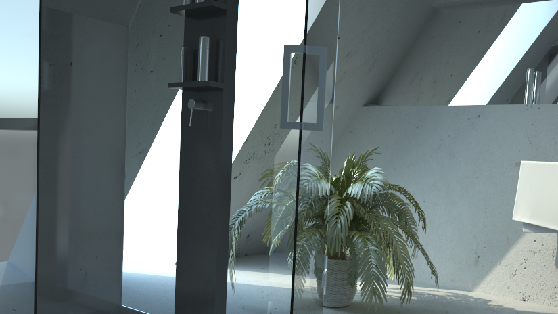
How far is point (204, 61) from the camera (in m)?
2.303
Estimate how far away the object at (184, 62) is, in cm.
238.7
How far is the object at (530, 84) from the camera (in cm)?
375.7
